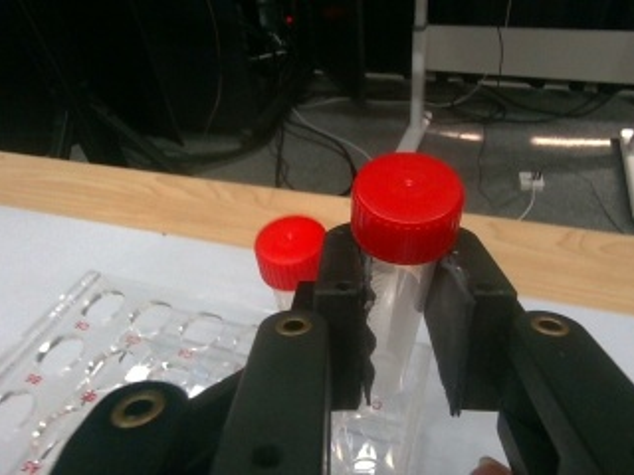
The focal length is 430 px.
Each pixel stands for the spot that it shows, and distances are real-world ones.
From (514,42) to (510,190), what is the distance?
1.552 ft

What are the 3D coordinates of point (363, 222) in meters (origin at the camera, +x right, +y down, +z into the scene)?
(0.008, -0.002, 0.068)

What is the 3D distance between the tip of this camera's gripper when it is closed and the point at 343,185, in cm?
134.8

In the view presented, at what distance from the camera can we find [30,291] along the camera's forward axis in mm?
304

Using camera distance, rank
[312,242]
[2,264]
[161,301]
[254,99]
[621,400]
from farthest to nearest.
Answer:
[254,99], [2,264], [161,301], [312,242], [621,400]

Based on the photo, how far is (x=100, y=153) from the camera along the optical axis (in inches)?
58.91

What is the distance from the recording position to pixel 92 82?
142.6 centimetres

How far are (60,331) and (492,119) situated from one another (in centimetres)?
173.0

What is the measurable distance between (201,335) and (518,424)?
0.130 m

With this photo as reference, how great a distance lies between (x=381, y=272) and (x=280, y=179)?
1.459m

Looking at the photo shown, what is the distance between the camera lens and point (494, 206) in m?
1.253

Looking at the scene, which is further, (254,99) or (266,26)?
(266,26)

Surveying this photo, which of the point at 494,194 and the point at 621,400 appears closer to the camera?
the point at 621,400

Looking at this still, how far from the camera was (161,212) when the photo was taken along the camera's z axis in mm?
391

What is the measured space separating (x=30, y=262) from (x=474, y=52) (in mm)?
1427

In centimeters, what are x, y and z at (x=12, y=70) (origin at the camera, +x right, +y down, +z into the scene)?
(-87.5, -48.5, 131.8)

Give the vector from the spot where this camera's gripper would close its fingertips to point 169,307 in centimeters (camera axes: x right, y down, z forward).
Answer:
(-7.9, 2.3, 7.4)

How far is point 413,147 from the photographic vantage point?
151.4 centimetres

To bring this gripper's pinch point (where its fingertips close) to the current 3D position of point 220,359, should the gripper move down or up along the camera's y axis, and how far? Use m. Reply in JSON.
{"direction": "down", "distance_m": 0.039}

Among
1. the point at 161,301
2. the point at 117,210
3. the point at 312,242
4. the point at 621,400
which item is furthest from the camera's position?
the point at 117,210

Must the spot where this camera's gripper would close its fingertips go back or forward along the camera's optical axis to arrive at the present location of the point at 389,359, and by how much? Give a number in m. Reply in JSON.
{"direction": "back", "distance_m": 0.019}

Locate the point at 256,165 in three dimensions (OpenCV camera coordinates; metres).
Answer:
(-0.215, -0.264, 1.593)

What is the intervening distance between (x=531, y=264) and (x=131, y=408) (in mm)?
293

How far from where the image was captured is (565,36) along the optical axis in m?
1.235

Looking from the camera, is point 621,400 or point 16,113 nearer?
point 621,400

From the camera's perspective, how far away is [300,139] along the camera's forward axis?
5.582 feet

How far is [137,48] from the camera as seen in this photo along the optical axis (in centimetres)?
133.5
